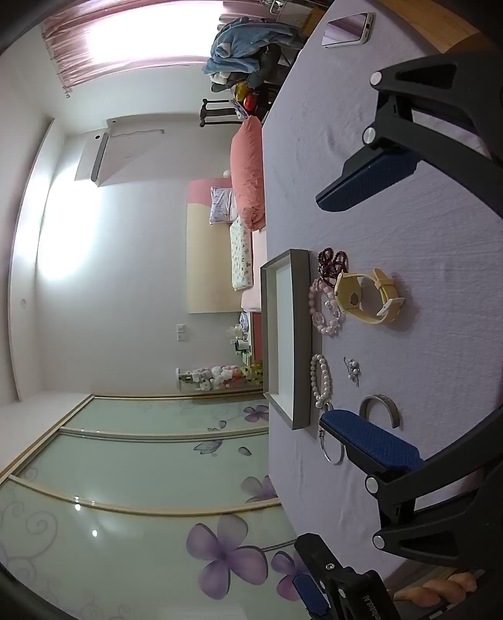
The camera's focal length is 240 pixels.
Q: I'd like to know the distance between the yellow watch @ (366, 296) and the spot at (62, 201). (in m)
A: 3.4 meters
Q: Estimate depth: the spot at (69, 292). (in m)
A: 2.1 meters
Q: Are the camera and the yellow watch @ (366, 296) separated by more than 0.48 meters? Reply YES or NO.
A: NO
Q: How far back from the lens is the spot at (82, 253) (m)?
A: 2.2 meters
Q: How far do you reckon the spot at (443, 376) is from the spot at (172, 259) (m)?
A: 2.5 meters
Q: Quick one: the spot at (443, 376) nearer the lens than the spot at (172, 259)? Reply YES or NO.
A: YES
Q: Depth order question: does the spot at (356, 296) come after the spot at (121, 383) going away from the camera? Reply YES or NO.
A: NO
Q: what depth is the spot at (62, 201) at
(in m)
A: 2.1 meters
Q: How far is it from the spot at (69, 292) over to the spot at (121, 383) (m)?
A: 1.2 meters
